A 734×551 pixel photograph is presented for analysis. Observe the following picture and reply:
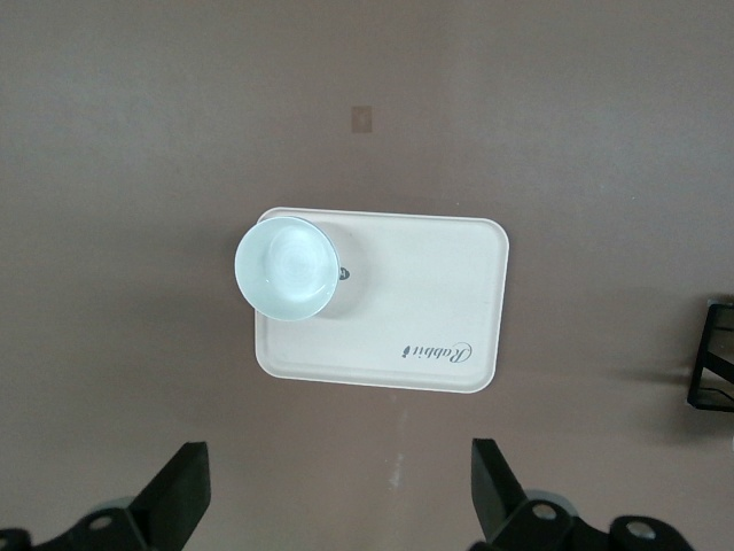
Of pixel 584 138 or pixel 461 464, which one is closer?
pixel 584 138

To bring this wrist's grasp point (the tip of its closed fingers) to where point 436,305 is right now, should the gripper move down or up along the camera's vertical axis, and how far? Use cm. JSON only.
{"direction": "up", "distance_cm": 3.1}

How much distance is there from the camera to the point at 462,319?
555mm

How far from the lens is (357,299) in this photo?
56.1 centimetres

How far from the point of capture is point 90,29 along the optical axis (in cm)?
52.7

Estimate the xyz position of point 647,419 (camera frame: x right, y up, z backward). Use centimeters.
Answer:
(35.4, -17.8, -56.3)

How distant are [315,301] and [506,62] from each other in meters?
0.347

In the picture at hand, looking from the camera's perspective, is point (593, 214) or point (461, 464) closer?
point (593, 214)

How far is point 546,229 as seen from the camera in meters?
0.527

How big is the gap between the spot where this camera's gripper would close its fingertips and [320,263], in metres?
0.380

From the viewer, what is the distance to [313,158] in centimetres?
53.4

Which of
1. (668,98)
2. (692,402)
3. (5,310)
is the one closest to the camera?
(668,98)

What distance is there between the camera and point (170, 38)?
1.707ft

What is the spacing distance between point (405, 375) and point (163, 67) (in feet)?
1.579

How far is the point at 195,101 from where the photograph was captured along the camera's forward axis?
0.532 meters

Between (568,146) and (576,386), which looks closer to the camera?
(568,146)

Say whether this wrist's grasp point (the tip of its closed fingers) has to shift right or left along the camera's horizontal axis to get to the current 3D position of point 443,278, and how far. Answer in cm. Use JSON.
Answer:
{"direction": "right", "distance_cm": 9.9}

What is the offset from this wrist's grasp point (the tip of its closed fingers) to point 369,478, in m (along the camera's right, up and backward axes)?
(0.009, -0.211, -0.449)

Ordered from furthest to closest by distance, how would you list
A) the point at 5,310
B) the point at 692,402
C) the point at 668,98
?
1. the point at 5,310
2. the point at 692,402
3. the point at 668,98

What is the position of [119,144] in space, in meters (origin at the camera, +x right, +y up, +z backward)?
(-0.313, 0.170, -0.551)

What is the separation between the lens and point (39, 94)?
21.55 inches

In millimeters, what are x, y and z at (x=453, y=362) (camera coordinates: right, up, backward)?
(106, -104, -567)

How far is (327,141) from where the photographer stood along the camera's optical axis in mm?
529

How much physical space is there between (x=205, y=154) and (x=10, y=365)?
0.424m

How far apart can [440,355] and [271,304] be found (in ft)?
0.726

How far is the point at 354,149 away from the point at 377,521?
0.507 meters
